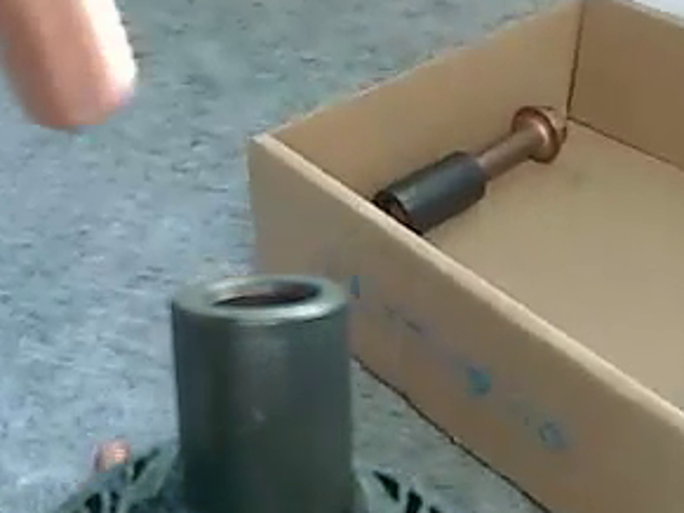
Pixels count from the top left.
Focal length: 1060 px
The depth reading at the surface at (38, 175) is 37.0 cm.
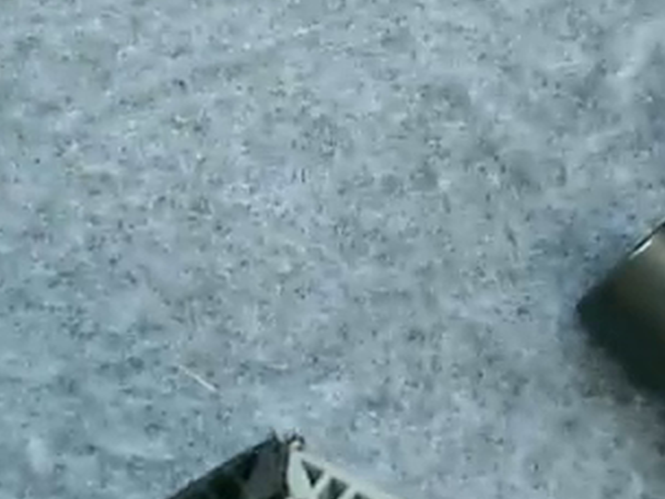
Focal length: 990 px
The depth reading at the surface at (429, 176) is 15.0 cm.
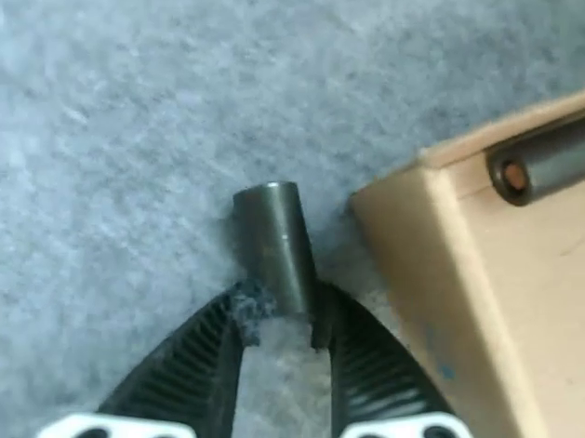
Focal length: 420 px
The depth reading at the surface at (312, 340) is 11.5 cm.
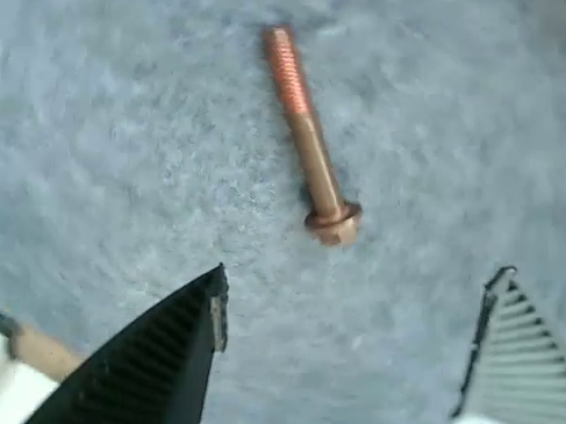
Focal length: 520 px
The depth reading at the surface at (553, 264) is 19.7 cm.
